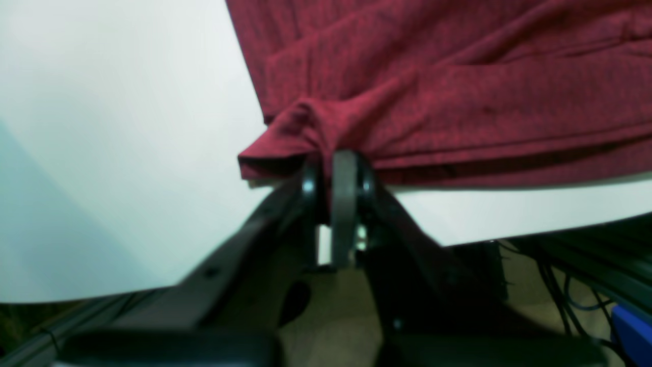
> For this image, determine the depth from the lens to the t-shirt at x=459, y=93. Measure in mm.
133
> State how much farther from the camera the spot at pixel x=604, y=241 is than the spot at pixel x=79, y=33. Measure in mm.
154
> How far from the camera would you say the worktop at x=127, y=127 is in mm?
166
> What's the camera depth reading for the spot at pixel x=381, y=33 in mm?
136
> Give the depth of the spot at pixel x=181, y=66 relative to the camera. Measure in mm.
157
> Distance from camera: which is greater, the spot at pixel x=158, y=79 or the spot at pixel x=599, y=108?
spot at pixel x=158, y=79
